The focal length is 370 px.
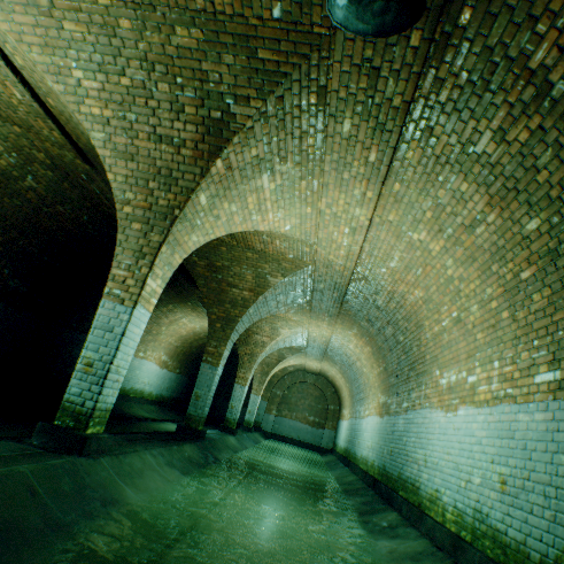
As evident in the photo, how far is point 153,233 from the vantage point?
4860mm

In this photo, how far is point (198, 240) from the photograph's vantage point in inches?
219

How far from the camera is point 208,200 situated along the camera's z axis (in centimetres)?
509

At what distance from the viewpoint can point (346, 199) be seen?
5579 millimetres

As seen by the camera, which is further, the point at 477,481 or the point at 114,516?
the point at 477,481

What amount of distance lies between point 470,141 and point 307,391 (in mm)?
21325

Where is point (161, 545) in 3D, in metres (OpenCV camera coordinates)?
(-1.09, 2.38, 3.10)

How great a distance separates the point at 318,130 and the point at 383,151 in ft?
2.66

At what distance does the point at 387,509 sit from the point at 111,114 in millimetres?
7689

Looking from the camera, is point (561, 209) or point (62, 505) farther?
point (561, 209)

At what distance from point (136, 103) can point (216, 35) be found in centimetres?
132

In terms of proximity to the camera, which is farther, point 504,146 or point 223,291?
point 223,291

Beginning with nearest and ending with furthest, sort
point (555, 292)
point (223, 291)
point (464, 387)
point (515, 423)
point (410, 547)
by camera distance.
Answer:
point (555, 292) → point (515, 423) → point (410, 547) → point (464, 387) → point (223, 291)

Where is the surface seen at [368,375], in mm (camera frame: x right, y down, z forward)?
(3015, 3297, 12705)

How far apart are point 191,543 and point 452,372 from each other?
4.46 m

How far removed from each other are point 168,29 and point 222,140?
1.14m

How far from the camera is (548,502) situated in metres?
3.03

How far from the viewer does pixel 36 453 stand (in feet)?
11.8

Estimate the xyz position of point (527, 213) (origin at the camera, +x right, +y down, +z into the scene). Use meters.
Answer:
(2.44, -0.67, 3.78)

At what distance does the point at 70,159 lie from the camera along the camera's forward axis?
659 centimetres

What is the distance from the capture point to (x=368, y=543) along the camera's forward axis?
15.9 feet

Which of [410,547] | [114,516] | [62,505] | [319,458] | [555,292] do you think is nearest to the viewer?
[62,505]

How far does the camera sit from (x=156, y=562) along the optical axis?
2.97 meters
